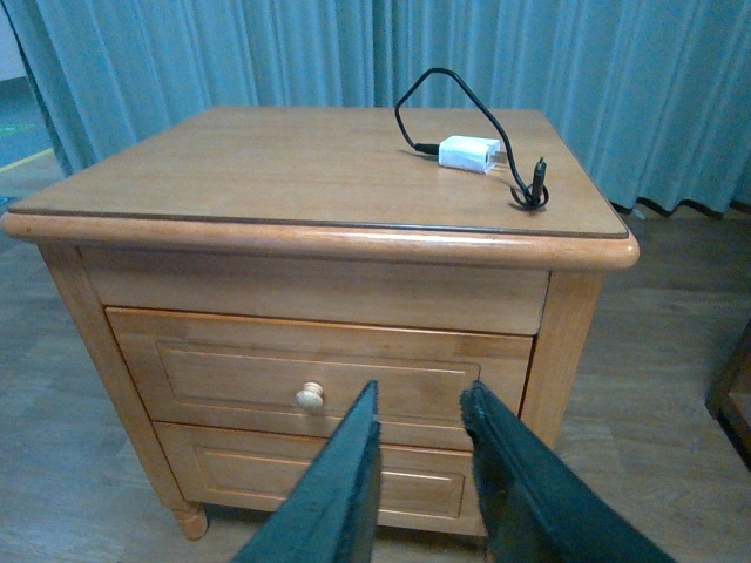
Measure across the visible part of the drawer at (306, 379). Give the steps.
Physical span ≈ 36.9 cm
Opposite edges: (127, 367), (520, 395)
Apparent span = √((520 - 127)² + (395 - 367)²) = 394 px
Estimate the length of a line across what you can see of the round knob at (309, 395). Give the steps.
Physical span ≈ 2.6 cm
Opposite edges: (309, 382), (309, 412)
Apparent span = 412 - 382 = 30 px
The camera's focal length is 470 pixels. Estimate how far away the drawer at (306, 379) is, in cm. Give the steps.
Depth = focal length × physical span / apparent span = 470 × 36.9 / 394 = 44.0 cm
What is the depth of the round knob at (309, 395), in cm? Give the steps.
Depth = focal length × physical span / apparent span = 470 × 2.6 / 30 = 40.7 cm
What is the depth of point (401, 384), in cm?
41.6
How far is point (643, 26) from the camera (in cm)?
120.3
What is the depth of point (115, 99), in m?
1.365
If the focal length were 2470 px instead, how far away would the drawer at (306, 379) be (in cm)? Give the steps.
Depth = focal length × physical span / apparent span = 2470 × 36.9 / 394 = 231.3 cm
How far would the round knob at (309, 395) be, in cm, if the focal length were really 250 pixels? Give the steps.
Depth = focal length × physical span / apparent span = 250 × 2.6 / 30 = 21.7 cm
